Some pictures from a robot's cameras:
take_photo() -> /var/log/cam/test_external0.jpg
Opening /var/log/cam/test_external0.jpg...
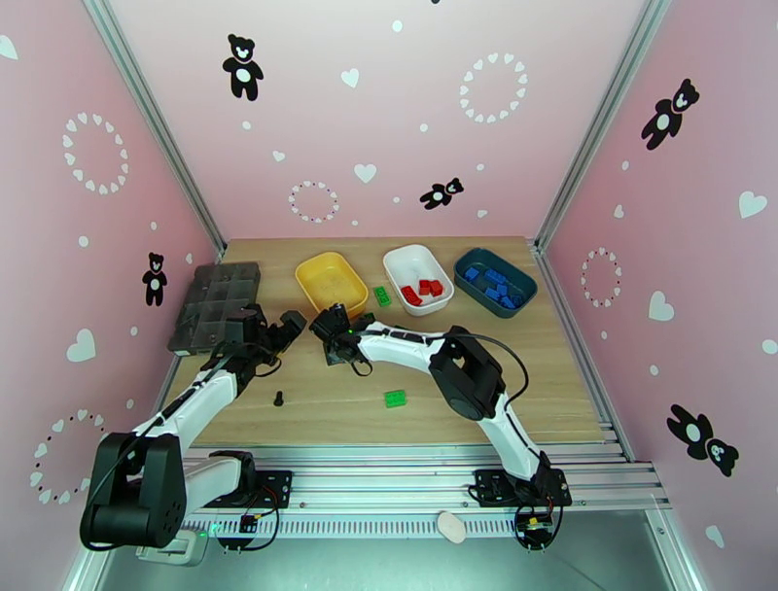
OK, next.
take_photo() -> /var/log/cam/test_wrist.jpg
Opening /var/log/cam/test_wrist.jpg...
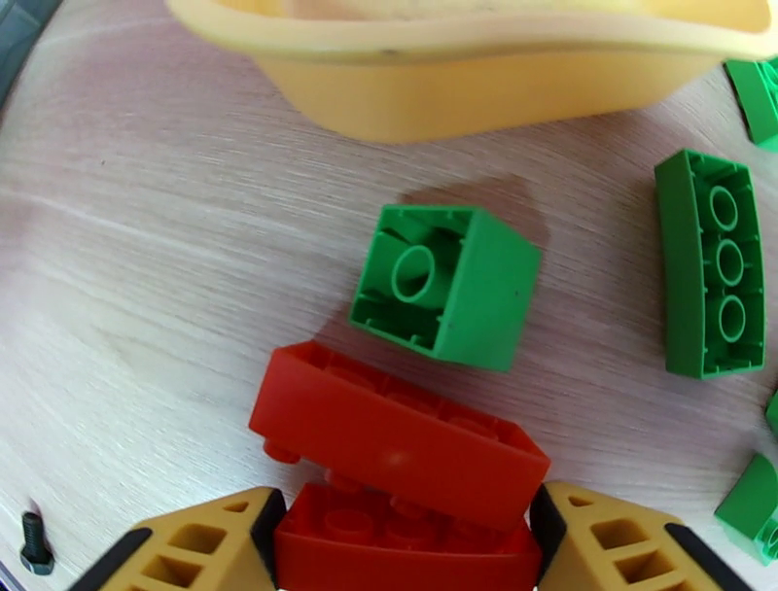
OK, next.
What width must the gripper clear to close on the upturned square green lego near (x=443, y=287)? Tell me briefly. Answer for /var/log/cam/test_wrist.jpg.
My estimate is 1.6 inches.
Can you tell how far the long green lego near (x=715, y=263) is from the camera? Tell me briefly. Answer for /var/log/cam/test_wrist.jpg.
3.4 inches or so.
